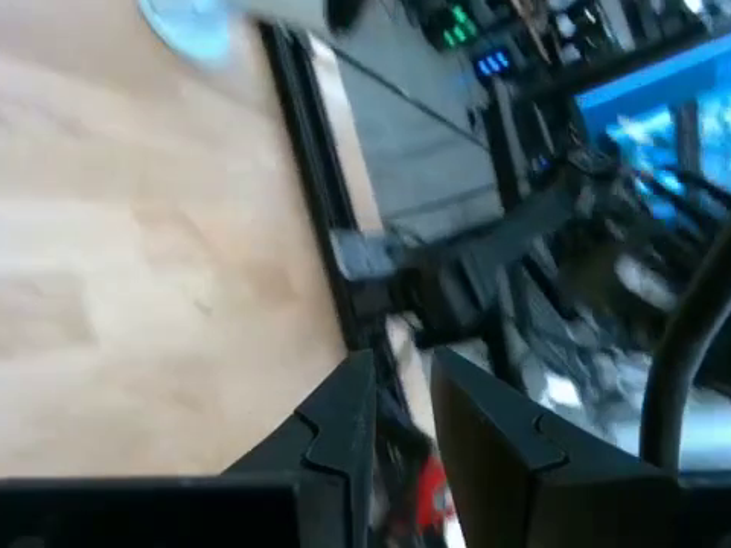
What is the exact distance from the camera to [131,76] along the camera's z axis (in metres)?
0.390

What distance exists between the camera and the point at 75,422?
0.280 m

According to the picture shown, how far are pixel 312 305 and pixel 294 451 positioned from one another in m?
0.457

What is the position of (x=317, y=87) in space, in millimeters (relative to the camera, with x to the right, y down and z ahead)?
(-61, -238, 628)

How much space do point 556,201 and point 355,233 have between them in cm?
23.5

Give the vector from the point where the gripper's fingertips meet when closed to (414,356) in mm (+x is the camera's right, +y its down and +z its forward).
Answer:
(61, 94, 572)

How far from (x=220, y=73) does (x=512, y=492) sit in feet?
1.673

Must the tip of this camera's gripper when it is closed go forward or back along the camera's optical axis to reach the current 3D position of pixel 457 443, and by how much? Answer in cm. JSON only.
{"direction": "back", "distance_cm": 2.4}

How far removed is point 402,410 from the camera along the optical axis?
0.564 meters

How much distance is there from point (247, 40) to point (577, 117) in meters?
0.751

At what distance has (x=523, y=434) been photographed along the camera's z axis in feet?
0.220

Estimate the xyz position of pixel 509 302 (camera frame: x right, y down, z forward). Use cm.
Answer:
(27.5, 5.4, 94.9)

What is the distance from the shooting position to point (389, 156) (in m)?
3.012

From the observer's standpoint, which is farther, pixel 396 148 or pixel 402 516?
pixel 396 148

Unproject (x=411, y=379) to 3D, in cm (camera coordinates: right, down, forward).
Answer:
(6.0, 13.8, 64.1)

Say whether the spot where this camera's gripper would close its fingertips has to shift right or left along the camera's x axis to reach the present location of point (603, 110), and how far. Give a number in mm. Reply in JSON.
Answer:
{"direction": "right", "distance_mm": 475}

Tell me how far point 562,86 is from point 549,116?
0.227 ft

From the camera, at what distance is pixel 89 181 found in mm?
332

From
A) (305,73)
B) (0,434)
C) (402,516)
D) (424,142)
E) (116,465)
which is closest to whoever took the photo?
(0,434)

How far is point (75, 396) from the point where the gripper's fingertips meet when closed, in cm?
25.6

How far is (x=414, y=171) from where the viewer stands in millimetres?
3308

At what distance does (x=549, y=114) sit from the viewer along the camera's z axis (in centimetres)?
110.6

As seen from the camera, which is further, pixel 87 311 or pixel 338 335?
pixel 338 335

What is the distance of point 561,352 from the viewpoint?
3.699ft

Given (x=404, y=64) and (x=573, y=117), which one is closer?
(x=573, y=117)

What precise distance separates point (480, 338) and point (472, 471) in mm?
894

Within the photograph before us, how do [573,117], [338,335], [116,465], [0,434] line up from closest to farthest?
[0,434] < [116,465] < [338,335] < [573,117]
